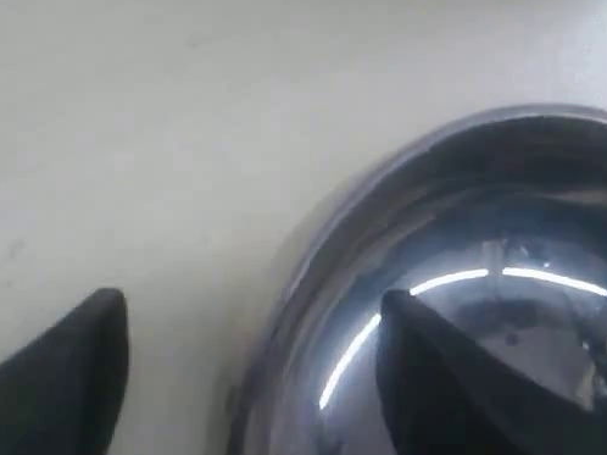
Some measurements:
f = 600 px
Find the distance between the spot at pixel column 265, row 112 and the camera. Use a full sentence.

The z-distance from the camera to the spot at pixel column 265, row 112 is 16.3 cm.

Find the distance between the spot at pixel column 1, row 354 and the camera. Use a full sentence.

The z-distance from the camera to the spot at pixel column 1, row 354 is 13.7 cm.

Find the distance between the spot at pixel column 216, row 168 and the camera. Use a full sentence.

The z-distance from the camera to the spot at pixel column 216, row 168 is 15.7 cm.

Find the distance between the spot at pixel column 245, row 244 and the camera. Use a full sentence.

The z-distance from the camera to the spot at pixel column 245, row 244 is 15.6 cm.

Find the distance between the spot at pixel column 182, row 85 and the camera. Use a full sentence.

The z-distance from the camera to the spot at pixel column 182, row 85 is 15.7 cm.

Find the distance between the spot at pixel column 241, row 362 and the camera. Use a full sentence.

The z-distance from the camera to the spot at pixel column 241, row 362 is 15.1 cm.

